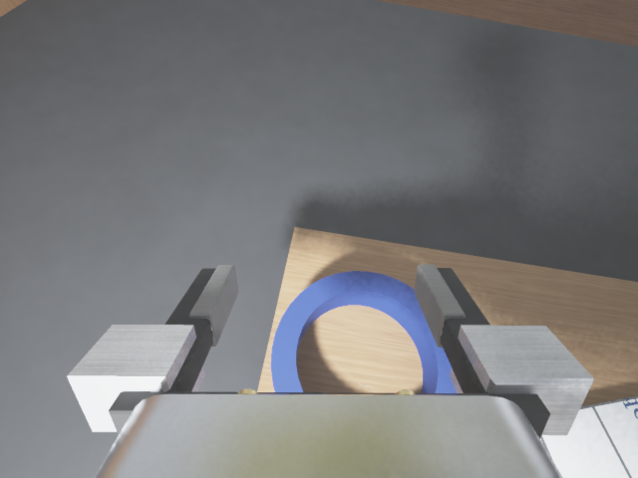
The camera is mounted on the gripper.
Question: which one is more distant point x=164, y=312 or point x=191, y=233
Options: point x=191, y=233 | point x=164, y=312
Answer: point x=191, y=233

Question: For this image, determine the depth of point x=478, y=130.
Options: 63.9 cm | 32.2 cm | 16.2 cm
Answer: 32.2 cm

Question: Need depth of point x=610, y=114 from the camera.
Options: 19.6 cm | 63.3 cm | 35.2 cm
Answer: 35.2 cm

